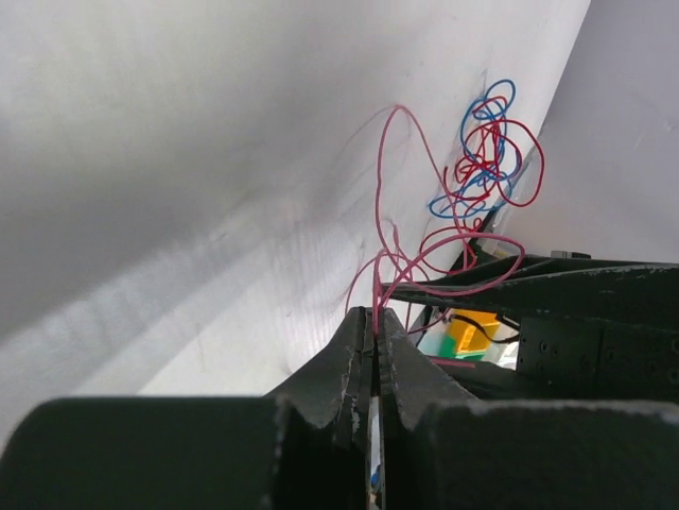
Question: Estimate how far from the lens the point at (603,136) is. Tell me briefly.
Answer: About 0.660 metres.

Question: Depth order question: does the point at (341,99) come after the point at (210,222) going away from the camera? Return a boolean.
Answer: True

Question: Camera-to-point at (132,162) range? Tell me briefly.
Answer: 0.094 metres from the camera.

Question: How far off is the point at (202,82) from whoever took this picture? Answer in a sentence.
Answer: Its depth is about 0.099 metres.

Question: At what distance from the camera does the point at (240,288) appear? Tell me briefly.
Answer: Close to 0.151 metres.

Question: distance from camera to the point at (118,65)? Tell me briefly.
Answer: Maybe 0.082 metres.

